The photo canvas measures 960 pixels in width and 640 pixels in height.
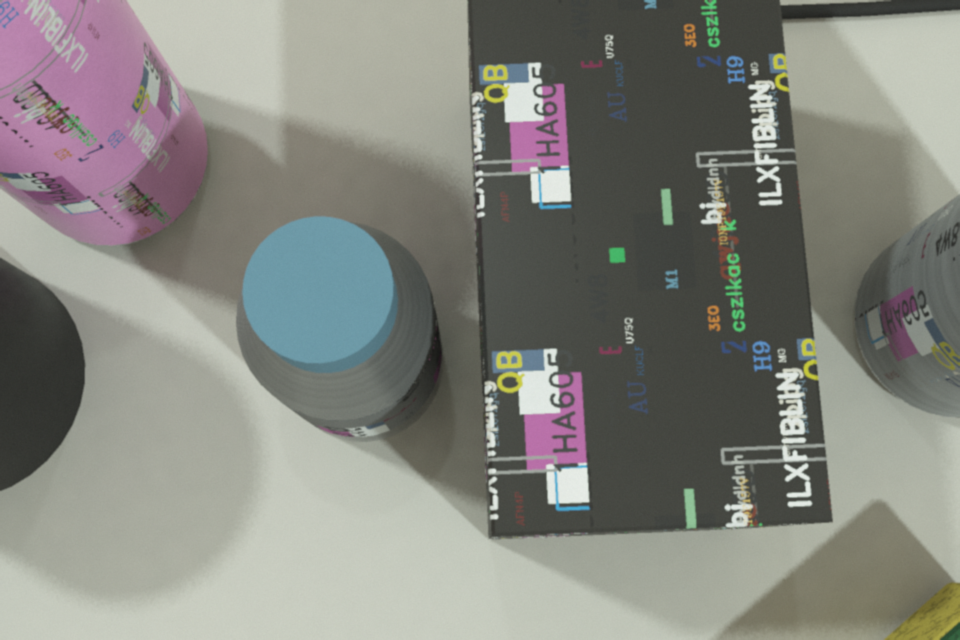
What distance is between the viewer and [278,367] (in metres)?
0.241

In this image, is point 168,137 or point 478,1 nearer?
point 478,1

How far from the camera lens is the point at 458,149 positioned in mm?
327

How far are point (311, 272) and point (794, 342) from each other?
0.327 feet

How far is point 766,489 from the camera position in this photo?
0.229 metres

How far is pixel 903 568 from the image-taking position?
11.98 inches

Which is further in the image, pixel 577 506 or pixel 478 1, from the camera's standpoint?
pixel 478 1

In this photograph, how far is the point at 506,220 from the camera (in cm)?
23.9

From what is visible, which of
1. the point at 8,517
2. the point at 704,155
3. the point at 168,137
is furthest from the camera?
the point at 8,517

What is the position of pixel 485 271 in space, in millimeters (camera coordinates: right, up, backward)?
(1, 10, -237)

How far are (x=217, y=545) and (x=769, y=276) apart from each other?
163 millimetres

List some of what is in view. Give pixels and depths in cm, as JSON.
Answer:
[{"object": "bottle", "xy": [341, 328], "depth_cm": 22.5}]

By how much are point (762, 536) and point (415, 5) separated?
18.1cm

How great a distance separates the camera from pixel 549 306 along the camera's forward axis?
0.774 feet

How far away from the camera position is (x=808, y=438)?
0.756ft

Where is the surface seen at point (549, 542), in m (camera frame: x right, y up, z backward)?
(0.019, -0.060, -0.306)

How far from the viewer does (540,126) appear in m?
0.244

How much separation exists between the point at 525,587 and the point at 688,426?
9.3cm
